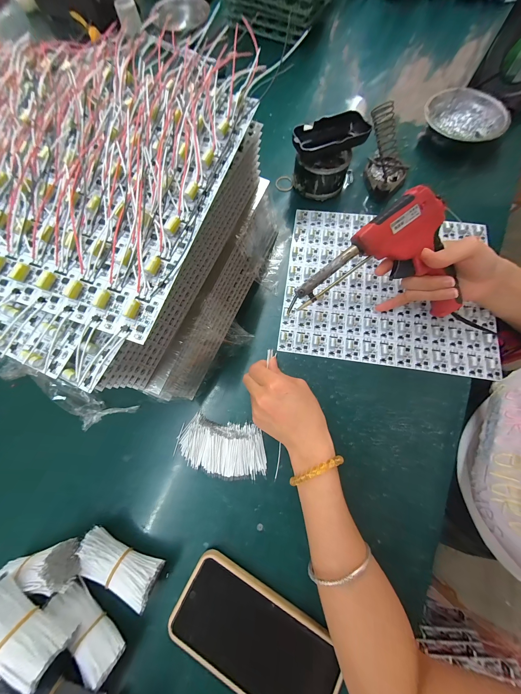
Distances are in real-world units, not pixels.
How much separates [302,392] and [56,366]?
0.212 m

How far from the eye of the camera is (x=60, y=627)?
8.05 inches

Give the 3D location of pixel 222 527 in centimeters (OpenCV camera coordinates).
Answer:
(-4.4, 20.8, 26.6)

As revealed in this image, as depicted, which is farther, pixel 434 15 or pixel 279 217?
pixel 434 15

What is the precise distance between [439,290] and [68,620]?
19.74 inches

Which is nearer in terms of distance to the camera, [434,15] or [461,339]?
[461,339]

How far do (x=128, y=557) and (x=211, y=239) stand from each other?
1.127ft

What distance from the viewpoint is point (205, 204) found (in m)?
0.184

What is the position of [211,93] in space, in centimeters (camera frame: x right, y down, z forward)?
(-4.3, -22.2, 20.3)

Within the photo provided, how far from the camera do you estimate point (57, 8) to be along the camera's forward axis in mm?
566

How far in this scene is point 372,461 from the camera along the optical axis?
28.0 centimetres

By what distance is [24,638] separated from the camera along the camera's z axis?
0.188 meters

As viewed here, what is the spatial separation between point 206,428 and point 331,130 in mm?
454

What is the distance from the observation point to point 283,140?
1.403 ft

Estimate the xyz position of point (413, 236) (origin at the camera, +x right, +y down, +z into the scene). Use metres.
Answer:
(0.166, -0.120, 0.251)

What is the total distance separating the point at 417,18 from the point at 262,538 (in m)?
1.017

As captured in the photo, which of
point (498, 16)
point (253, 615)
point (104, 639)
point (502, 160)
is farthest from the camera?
point (498, 16)

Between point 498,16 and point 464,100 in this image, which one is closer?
point 464,100

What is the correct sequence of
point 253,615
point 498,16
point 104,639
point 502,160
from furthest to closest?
1. point 498,16
2. point 502,160
3. point 253,615
4. point 104,639

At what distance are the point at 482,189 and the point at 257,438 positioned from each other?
0.526m

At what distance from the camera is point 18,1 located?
56.5 centimetres

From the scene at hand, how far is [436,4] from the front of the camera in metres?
0.481

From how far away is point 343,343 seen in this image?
1.033 feet
